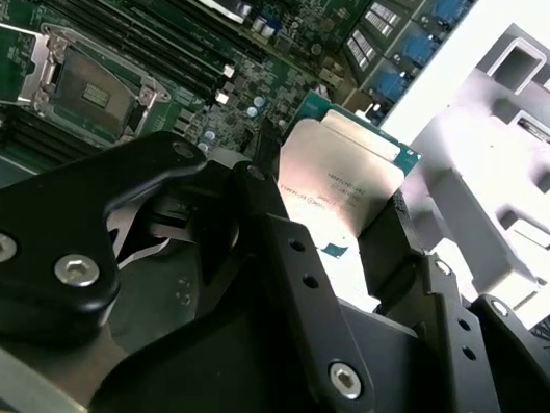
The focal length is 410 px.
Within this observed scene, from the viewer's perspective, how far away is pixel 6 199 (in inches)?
2.86

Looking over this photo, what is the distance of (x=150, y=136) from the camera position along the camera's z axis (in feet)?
0.364

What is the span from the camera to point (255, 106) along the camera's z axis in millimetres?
328

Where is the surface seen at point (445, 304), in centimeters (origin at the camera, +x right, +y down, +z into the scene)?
(4.1, 2.4, 9.8)

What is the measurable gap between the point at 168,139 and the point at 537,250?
0.420 meters

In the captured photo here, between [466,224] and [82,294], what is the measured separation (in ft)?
1.005

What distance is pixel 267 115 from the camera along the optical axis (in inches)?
13.07

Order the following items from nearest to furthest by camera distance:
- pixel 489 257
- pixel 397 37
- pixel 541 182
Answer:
pixel 397 37 → pixel 489 257 → pixel 541 182

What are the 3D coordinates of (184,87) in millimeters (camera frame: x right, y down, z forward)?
(-70, -92, 320)

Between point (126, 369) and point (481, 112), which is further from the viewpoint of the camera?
point (481, 112)

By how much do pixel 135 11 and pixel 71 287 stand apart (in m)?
0.285

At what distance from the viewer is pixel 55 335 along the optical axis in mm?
64

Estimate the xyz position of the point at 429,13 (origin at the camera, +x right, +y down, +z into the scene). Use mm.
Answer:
(72, -89, 188)

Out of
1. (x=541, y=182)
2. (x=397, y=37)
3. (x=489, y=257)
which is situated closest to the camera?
(x=397, y=37)

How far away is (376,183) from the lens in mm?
145

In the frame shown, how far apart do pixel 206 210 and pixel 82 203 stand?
4.0 cm

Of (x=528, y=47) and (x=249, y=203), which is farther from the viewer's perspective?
(x=528, y=47)

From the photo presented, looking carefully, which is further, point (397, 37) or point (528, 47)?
point (528, 47)

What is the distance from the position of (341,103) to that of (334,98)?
22 mm

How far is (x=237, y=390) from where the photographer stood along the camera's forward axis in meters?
0.063

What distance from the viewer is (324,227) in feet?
0.501

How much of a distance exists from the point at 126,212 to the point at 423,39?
6.36 inches

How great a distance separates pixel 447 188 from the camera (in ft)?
1.175
